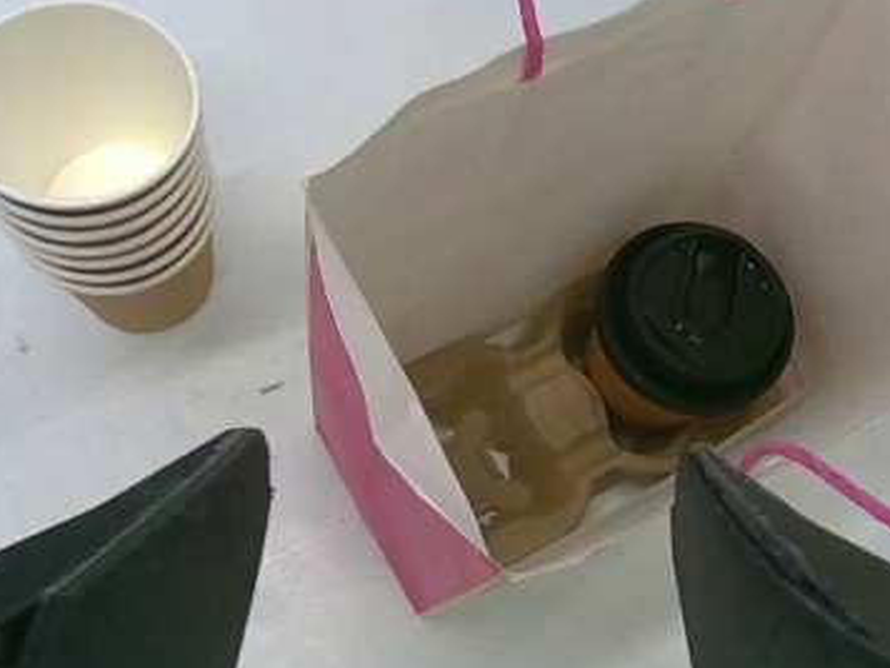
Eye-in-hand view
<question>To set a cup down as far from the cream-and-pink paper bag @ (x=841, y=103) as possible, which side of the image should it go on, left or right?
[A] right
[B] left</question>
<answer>B</answer>
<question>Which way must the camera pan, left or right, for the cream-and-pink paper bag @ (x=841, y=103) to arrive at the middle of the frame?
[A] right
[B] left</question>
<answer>A</answer>
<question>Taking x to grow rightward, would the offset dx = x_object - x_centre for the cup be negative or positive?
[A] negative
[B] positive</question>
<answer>B</answer>
